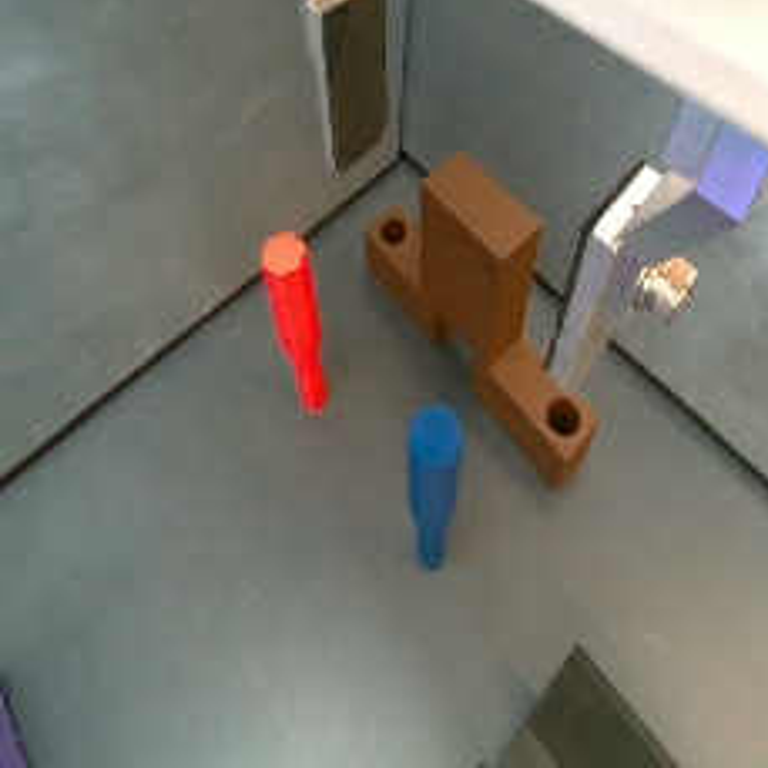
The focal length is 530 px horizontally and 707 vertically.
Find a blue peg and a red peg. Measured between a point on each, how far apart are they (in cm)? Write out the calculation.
Blue peg: pixel (434, 481), depth ~ 21.4 cm
Red peg: pixel (296, 320), depth ~ 27.4 cm
Difference across the image ~ 8.7 cm
Depth difference = 27.4 - 21.4 = 6.0 cm
Distance = sqrt(difference across the image**2 + depth difference**2) = sqrt(8.7**2 + 6.0**2) = 10.6 cm
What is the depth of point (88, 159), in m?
0.319
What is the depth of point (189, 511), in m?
0.302
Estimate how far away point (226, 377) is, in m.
0.345
